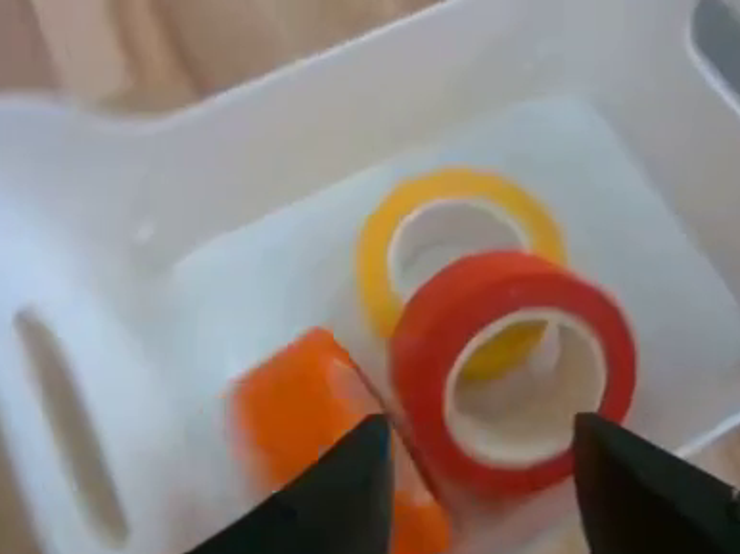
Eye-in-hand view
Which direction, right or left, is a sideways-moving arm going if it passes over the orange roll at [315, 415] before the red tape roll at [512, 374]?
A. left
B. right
B
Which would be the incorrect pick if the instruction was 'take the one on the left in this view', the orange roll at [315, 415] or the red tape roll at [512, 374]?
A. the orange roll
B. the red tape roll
B
